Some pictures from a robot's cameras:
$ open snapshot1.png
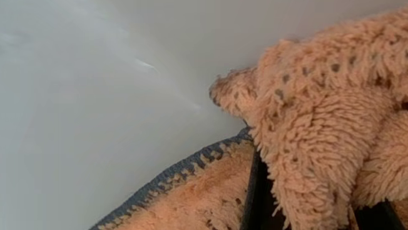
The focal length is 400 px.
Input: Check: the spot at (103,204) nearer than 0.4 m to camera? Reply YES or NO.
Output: YES
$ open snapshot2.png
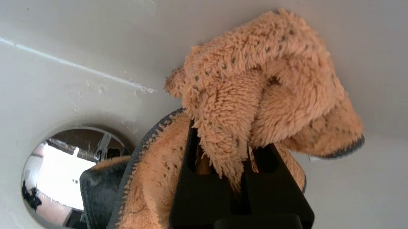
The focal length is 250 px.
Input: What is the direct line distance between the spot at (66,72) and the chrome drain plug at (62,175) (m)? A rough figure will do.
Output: about 0.07 m
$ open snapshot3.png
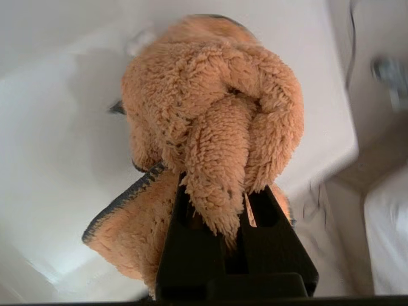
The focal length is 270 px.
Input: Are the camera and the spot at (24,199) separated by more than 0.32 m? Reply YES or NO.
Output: NO
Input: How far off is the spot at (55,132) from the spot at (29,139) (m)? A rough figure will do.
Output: about 0.02 m
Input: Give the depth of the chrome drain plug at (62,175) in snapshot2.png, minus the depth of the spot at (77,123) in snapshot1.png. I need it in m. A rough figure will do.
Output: -0.03 m
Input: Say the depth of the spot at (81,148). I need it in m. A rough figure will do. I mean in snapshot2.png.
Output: about 0.17 m
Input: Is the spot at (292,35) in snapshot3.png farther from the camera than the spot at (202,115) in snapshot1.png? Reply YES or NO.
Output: YES
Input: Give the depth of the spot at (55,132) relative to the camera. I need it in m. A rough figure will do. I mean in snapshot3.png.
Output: about 0.22 m
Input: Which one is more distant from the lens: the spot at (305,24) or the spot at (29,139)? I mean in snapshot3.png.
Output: the spot at (305,24)
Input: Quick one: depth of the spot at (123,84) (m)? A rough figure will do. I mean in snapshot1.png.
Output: about 0.19 m
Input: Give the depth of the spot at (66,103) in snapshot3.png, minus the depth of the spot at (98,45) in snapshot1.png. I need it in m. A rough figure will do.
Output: 0.03 m
